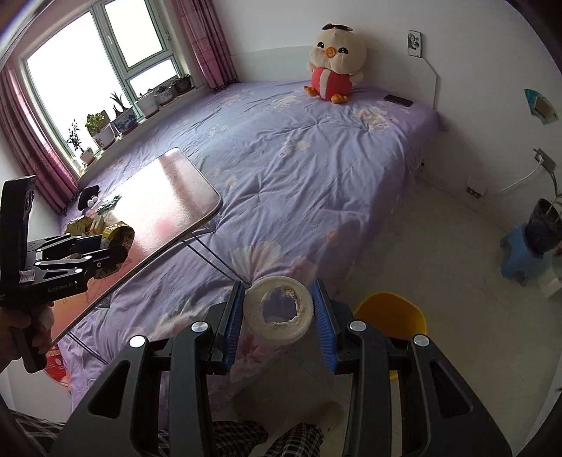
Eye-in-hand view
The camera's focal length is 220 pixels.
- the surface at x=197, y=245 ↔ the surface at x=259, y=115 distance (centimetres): 89.5
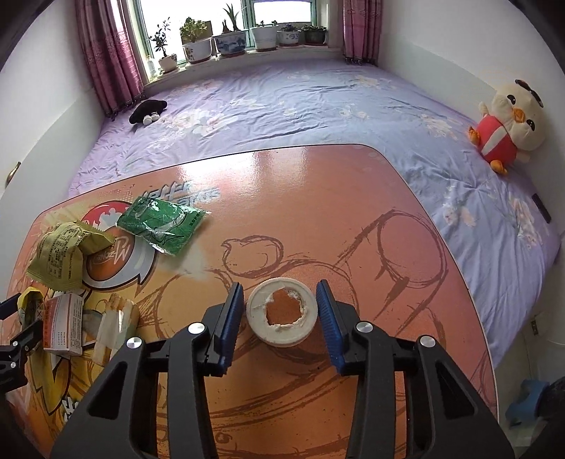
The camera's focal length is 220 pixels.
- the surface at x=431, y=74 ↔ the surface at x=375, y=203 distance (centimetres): 150.8
